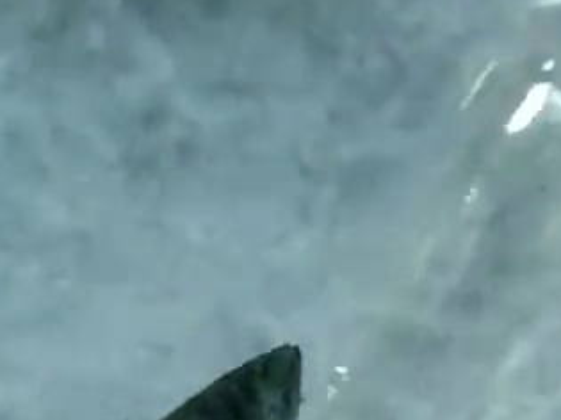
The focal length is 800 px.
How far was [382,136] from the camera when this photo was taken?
137mm

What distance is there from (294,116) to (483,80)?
33 millimetres

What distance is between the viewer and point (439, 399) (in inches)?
6.08

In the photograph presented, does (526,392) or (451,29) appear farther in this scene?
(526,392)

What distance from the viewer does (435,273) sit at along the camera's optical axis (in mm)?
145

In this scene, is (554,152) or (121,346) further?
(121,346)

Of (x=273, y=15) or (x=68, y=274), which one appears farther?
(x=68, y=274)

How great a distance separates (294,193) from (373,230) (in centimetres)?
1.6

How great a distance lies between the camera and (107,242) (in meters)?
0.153

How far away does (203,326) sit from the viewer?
6.17 inches

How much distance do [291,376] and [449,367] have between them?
44 mm

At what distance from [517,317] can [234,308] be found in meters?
0.053

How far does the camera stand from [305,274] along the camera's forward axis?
149 mm

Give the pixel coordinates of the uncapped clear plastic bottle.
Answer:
(552,207)

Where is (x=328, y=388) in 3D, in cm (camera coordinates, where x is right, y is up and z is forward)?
(0.9, -3.5, 15.7)

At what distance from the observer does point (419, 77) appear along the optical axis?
5.22 inches

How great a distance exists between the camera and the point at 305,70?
5.33 inches

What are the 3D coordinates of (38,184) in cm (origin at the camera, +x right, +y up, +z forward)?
(-4.3, 0.5, 15.1)
